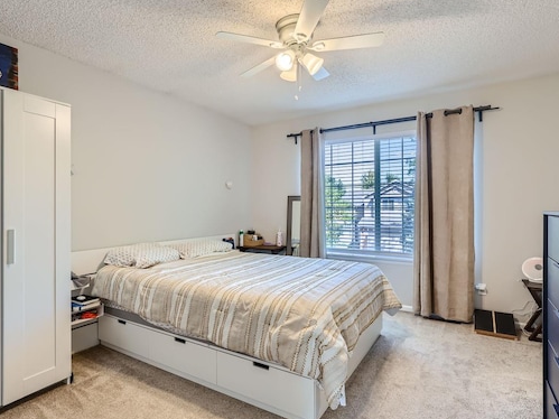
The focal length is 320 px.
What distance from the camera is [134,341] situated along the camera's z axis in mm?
2594

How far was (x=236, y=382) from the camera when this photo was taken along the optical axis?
6.90 ft

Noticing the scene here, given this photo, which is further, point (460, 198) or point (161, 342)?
point (460, 198)

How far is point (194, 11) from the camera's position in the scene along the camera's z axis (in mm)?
2131

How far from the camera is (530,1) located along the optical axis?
2.19 m

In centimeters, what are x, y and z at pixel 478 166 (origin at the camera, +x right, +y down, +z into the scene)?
(220, -48, 381)

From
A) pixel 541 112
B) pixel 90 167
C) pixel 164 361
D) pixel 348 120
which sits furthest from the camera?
pixel 348 120

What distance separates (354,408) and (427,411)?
45 cm

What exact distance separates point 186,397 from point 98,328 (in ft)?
4.13

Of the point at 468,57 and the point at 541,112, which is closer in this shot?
the point at 468,57

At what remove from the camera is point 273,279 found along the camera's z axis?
2.53m

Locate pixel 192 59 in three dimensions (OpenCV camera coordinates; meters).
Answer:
(-0.79, -1.34, 2.83)

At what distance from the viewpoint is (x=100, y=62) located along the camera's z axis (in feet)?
9.23

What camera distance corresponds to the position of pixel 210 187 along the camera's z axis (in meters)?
4.35

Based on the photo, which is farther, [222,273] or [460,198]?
[460,198]

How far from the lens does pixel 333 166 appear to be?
15.2 ft

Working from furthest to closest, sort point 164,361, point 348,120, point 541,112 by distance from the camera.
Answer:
point 348,120, point 541,112, point 164,361

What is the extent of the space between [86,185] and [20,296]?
3.96 ft

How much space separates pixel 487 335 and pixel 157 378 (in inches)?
124

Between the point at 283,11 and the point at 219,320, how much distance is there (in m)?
2.10

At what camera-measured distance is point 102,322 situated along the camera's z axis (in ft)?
9.19

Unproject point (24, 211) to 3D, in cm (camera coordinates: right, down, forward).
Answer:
(-167, 1, 197)

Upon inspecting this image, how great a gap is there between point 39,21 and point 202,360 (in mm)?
2656
